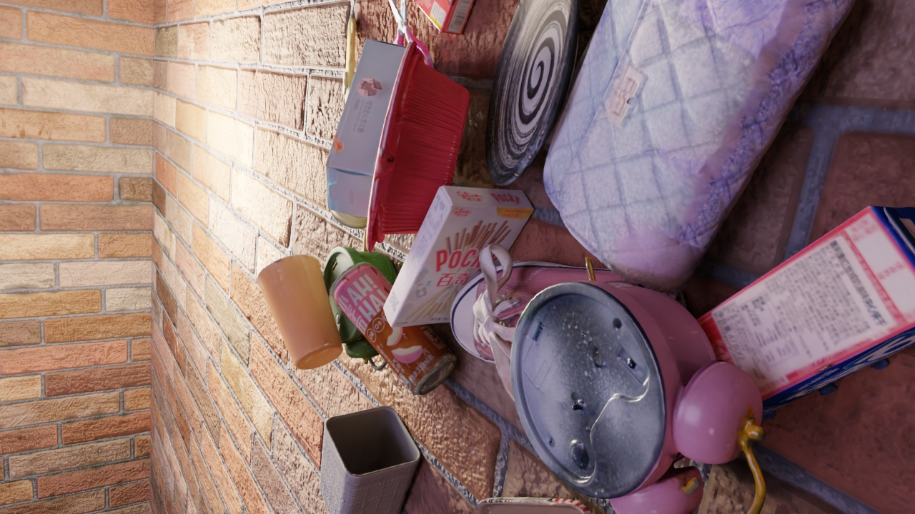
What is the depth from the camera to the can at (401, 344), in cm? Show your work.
Edge pixels: (344, 272), (441, 383)
Actual size across the view ≈ 15.3 cm
Size in the image = sqrt((441 - 344)^2 + (383 - 272)^2) = 147 px
Focal length ≈ 660 px
Depth = focal length * actual size / size in the image = 660 * 15.3 / 147 = 68.7 cm
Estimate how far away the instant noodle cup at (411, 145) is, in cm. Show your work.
Edge pixels: (415, 43), (367, 249)
Actual size across the view ≈ 19.3 cm
Size in the image = sqrt((415 - 367)^2 + (249 - 43)^2) = 212 px
Depth = focal length * actual size / size in the image = 660 * 19.3 / 212 = 60.1 cm
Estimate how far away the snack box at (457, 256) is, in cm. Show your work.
Edge pixels: (389, 322), (526, 196)
Actual size across the view ≈ 16.8 cm
Size in the image = sqrt((526 - 389)^2 + (322 - 196)^2) = 186 px
Depth = focal length * actual size / size in the image = 660 * 16.8 / 186 = 59.6 cm
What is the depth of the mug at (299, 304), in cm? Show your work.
Edge pixels: (282, 258), (327, 363)
Actual size across the view ≈ 13.8 cm
Size in the image = sqrt((327 - 282)^2 + (363 - 258)^2) = 114 px
Depth = focal length * actual size / size in the image = 660 * 13.8 / 114 = 79.9 cm
